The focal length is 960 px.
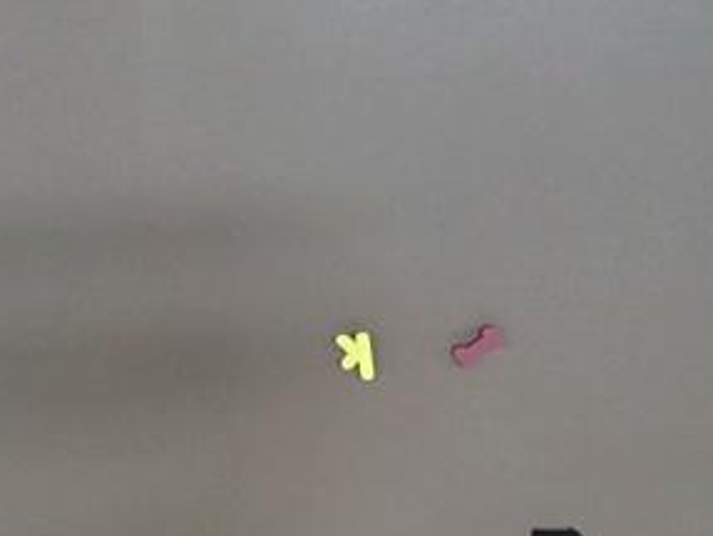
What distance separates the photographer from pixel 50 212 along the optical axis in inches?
24.92

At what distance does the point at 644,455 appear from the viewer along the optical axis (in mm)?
686

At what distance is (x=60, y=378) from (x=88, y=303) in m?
0.057

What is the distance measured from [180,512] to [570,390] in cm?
28.4

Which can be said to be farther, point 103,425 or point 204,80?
point 103,425

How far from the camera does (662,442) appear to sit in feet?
2.247

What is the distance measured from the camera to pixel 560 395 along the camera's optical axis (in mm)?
674

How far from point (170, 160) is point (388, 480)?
268mm

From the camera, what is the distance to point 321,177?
2.086 feet

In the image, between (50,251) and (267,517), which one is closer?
(50,251)

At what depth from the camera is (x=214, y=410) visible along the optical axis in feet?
2.189

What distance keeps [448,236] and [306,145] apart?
0.370ft

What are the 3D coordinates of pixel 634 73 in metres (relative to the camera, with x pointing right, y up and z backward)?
(0.181, 0.128, -0.629)

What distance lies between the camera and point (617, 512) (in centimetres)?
69.5

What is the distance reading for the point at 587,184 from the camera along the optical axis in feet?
2.112

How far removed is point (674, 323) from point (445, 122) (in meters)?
0.209

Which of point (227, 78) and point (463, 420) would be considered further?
point (463, 420)

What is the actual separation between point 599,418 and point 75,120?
16.10 inches

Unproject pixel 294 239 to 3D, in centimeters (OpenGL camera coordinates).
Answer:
(-4.2, 2.0, -64.4)

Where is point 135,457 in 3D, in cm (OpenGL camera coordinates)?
(-15.4, -13.2, -67.2)

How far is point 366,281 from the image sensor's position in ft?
2.139
